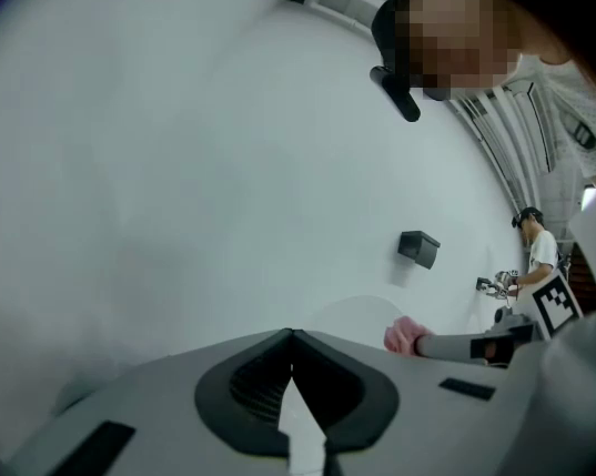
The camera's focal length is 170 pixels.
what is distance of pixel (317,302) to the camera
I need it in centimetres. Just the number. 58
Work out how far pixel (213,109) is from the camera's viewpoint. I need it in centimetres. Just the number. 51
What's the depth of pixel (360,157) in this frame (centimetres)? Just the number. 66
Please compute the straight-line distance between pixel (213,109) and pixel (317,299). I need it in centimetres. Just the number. 81
